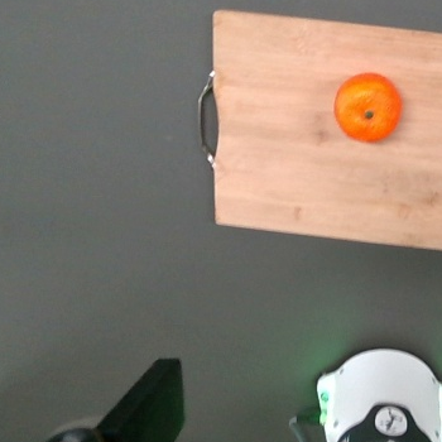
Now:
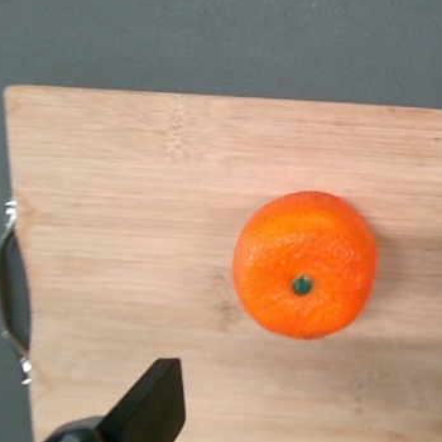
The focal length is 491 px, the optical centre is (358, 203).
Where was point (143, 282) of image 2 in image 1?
[279, 118]
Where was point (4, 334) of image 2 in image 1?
[200, 144]
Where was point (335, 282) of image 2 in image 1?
[383, 113]
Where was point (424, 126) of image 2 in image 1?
[428, 42]
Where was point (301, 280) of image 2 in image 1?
[368, 112]
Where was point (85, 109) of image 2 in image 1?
[254, 25]
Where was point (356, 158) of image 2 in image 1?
[393, 57]
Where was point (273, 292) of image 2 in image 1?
[355, 117]
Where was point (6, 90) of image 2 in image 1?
[215, 13]
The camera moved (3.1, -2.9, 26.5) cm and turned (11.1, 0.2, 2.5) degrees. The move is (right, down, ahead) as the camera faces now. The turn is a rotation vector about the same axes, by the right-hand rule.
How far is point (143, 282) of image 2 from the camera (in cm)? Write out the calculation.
In image 1: (279, 118)
Lens distortion: small
With the camera's turn undone = (279, 118) rotated by (-11.1, -0.2, -2.5) degrees = (277, 217)
Disparity in x = 277 - 143 = 134 px
Pixels from centre = 277 - 358 = -81 px
Depth = (focal length · move right - pixels from centre · move ahead) / disparity = (491 · 3.1 - (-81) · 26.5) / 134 = (1522.1 - (-2146.5)) / 134 = 3668.6 / 134 = 27.4 cm
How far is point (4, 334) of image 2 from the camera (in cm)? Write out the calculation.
In image 1: (200, 144)
Lens distortion: too large to triangulate
Depth ≈ 28.8 cm
